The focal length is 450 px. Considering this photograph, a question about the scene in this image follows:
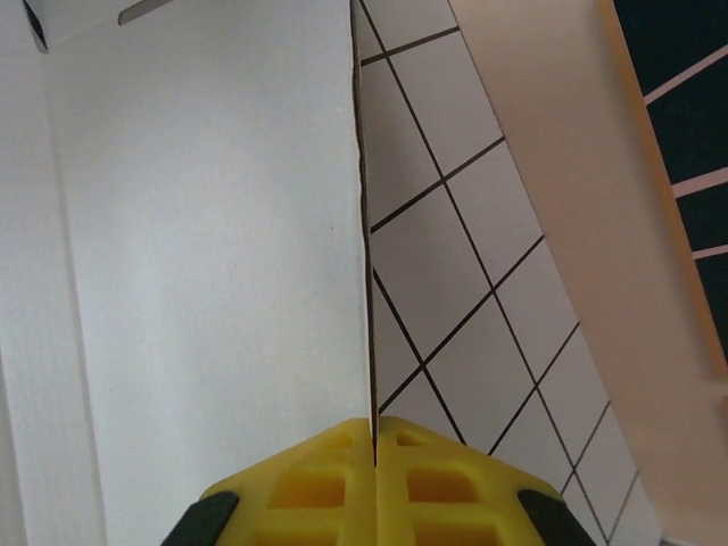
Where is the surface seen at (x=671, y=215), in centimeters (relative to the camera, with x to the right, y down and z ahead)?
(23.8, -4.8, 34.4)

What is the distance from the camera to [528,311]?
39.8cm

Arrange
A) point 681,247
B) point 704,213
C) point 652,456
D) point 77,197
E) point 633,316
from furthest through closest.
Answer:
1. point 652,456
2. point 633,316
3. point 681,247
4. point 704,213
5. point 77,197

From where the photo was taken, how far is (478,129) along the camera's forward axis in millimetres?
378

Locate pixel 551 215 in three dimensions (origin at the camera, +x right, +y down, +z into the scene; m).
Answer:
(0.171, -0.057, 0.410)

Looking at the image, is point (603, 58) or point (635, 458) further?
point (635, 458)

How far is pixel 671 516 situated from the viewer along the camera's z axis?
50.2cm

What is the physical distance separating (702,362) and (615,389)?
9.2 cm

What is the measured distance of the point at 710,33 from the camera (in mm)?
277

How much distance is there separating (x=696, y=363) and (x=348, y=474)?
0.438 m

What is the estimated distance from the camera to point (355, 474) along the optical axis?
0.223ft

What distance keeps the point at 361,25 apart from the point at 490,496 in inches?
12.72

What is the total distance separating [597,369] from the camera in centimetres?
46.3

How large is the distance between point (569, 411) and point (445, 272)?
0.206 meters

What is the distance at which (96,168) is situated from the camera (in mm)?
179

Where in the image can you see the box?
[205,228]

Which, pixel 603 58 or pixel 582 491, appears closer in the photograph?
pixel 603 58

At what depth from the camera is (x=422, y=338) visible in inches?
12.49
